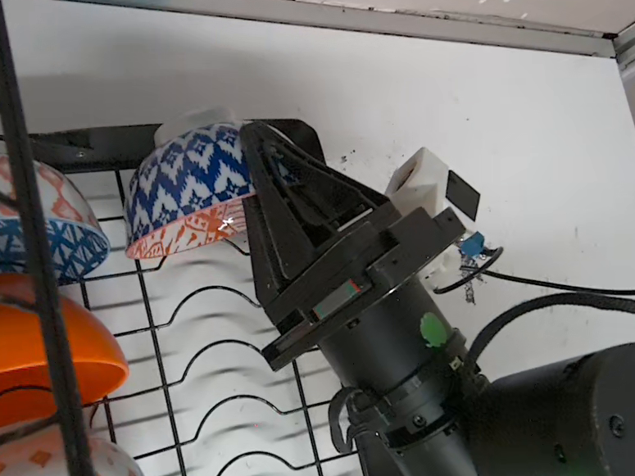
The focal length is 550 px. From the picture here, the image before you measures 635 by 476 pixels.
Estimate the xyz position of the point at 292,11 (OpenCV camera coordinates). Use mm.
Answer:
(-27, -187, 517)

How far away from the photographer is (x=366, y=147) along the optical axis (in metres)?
0.495

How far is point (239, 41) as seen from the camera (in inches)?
18.35

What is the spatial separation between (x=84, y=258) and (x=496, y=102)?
444 mm

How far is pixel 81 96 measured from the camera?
390 millimetres

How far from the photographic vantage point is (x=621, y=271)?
60.1 centimetres

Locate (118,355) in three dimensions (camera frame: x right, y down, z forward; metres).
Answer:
(-0.101, 0.055, 0.264)

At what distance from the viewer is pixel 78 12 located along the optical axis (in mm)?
408

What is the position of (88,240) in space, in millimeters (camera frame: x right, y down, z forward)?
(-119, 1, 275)

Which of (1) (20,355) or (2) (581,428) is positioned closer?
(2) (581,428)

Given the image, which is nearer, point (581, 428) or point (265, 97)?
point (581, 428)

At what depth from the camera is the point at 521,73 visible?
61.8 cm

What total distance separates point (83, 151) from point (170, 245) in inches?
2.98

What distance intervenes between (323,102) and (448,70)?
15.2 centimetres

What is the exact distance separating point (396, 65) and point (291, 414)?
0.318m

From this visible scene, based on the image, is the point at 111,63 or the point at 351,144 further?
the point at 351,144

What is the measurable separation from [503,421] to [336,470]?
21.3 cm

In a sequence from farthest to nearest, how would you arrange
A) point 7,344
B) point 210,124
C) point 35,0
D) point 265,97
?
point 265,97 → point 35,0 → point 210,124 → point 7,344

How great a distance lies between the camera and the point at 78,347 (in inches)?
9.42

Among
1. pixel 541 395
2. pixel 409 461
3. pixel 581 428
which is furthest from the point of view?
pixel 409 461

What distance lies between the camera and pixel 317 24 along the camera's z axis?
52.2 cm

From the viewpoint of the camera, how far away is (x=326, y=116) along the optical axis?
484 millimetres
